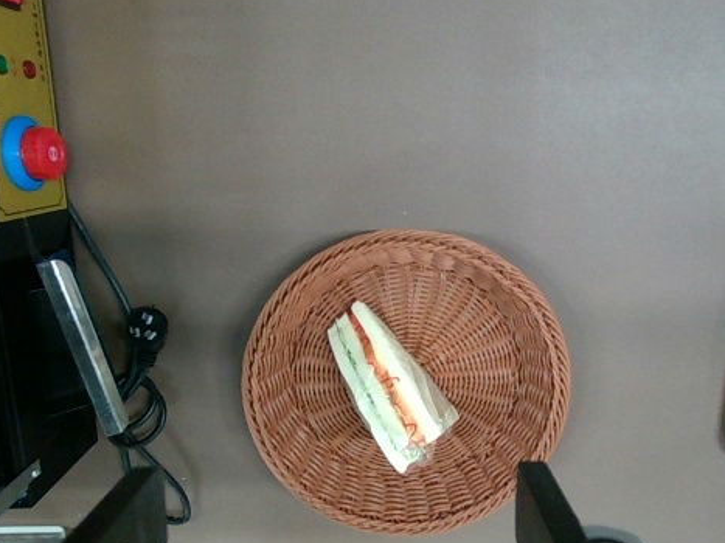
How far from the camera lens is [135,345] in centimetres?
57.3

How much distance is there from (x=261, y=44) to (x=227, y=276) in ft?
0.694

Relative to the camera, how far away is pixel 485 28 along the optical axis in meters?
0.516

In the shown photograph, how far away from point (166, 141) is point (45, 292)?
16.2 centimetres

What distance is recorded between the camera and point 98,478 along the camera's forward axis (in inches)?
24.92

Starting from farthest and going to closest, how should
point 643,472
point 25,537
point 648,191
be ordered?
point 25,537 > point 643,472 > point 648,191

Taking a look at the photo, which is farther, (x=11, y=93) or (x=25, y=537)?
(x=25, y=537)

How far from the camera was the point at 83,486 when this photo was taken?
63.6 centimetres

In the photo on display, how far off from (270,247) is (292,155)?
87mm

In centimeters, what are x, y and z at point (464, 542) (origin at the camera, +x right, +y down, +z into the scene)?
(10.9, 28.6, 62.6)

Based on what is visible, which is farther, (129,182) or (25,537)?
(25,537)

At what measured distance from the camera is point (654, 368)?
1.879ft

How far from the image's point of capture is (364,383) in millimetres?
513

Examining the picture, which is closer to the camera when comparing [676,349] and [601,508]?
[676,349]

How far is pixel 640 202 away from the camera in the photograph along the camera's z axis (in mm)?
538

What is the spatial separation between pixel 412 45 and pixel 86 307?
0.348 m

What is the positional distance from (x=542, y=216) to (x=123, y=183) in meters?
0.384

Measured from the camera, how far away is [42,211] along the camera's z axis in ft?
1.711

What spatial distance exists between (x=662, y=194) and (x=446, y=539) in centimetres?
41.2

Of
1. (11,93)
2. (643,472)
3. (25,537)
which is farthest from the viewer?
(25,537)

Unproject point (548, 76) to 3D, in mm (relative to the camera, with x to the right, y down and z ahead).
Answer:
(165, -173, 520)

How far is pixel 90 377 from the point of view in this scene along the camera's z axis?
0.500m

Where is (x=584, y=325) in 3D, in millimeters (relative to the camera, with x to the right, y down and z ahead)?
(216, 52, 567)
